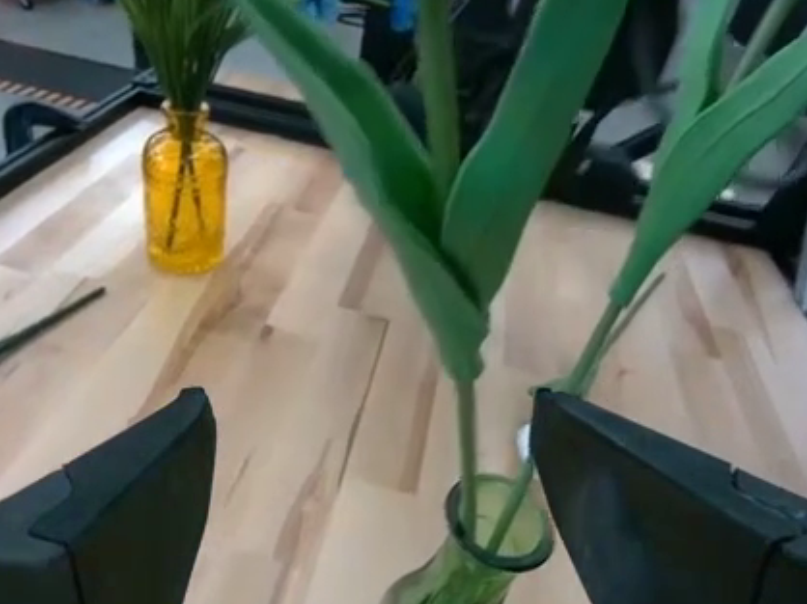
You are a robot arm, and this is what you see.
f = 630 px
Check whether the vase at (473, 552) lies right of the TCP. Yes
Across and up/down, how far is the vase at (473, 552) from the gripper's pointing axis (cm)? Right: 3.8cm and down: 8.5cm
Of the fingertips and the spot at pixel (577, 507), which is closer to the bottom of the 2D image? The spot at pixel (577, 507)
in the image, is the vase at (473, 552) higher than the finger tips No
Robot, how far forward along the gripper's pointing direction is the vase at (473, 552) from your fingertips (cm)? Around 6.2cm
